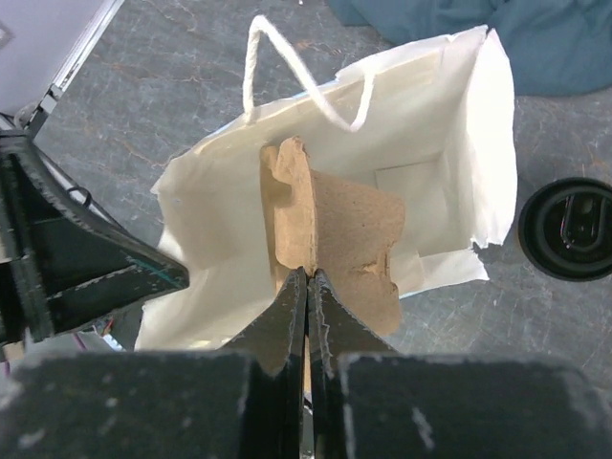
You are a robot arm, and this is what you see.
Of the two, the surface at 323,73 and the surface at 203,247, the one nearest the camera is the surface at 203,247.
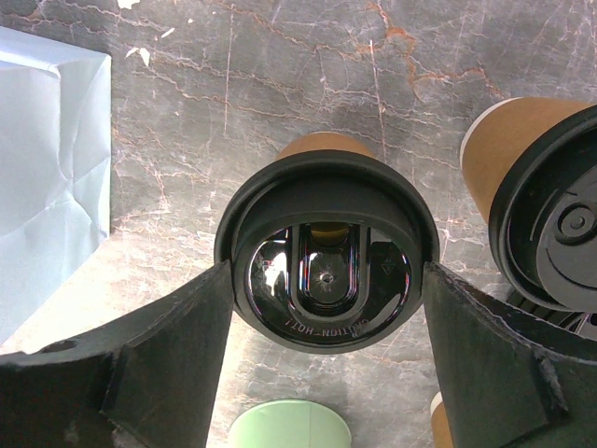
Of the two, the surface at 178,381 and the surface at 266,147, the one nearest the camera is the surface at 178,381.
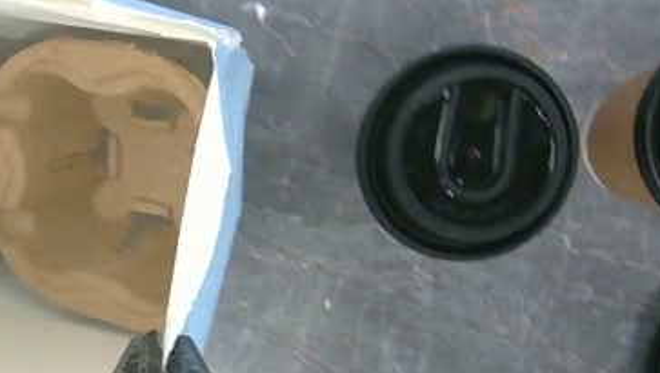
Of the two, the surface at 493,181 and the surface at 622,50, the one nearest the camera is the surface at 493,181.
